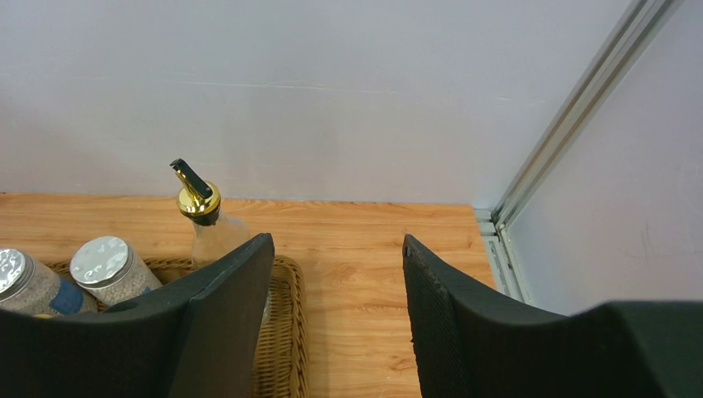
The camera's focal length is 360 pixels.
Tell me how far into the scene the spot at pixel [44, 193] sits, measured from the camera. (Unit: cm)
61 cm

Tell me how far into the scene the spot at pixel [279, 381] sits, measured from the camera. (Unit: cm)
45 cm

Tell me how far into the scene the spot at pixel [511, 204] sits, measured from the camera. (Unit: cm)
64 cm

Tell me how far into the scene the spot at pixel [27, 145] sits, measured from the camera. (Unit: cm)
53 cm

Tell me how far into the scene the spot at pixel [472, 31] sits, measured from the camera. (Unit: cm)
42 cm

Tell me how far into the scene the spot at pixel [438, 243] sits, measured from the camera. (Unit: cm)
61 cm

